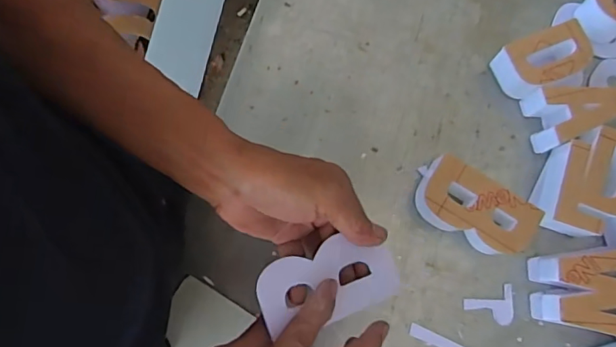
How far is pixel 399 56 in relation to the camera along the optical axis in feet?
1.81

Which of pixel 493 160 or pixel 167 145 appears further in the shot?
pixel 493 160

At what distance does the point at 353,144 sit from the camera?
534 mm

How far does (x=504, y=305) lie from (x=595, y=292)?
8.1cm

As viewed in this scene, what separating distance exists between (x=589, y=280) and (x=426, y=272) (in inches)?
5.74

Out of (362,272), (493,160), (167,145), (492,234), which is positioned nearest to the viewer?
(167,145)

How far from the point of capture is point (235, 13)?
1.38 metres

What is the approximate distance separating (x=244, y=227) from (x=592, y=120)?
365 millimetres

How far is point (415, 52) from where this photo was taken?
1.816ft

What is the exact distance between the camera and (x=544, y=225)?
511mm

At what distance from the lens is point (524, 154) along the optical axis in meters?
0.53

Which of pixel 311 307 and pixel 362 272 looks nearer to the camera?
pixel 311 307

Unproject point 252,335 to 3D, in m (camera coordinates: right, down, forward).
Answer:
(-0.039, 0.113, 0.355)

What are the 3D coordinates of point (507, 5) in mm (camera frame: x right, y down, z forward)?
(221, -186, 562)

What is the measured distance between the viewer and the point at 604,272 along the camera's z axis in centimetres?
46.6

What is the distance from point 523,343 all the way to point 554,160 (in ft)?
0.61

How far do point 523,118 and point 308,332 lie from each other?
35.0cm

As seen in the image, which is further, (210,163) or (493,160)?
(493,160)

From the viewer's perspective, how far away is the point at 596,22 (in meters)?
0.55

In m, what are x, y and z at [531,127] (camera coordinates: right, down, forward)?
(0.237, -0.049, 0.540)

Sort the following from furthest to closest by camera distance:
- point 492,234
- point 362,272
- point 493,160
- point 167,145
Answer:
point 493,160
point 492,234
point 362,272
point 167,145

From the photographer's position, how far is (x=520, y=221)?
0.48 meters

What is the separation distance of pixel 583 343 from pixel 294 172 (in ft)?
1.18
